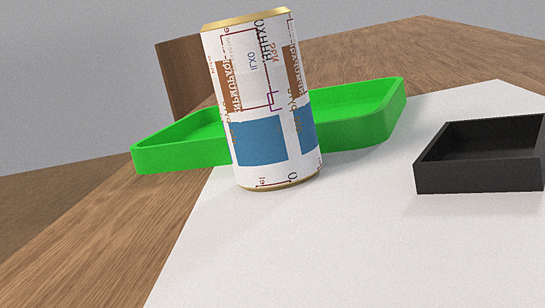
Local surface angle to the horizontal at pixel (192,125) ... 90°
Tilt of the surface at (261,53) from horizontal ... 90°
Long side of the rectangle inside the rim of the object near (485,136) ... 85 mm
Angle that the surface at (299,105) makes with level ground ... 90°
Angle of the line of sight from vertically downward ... 76°
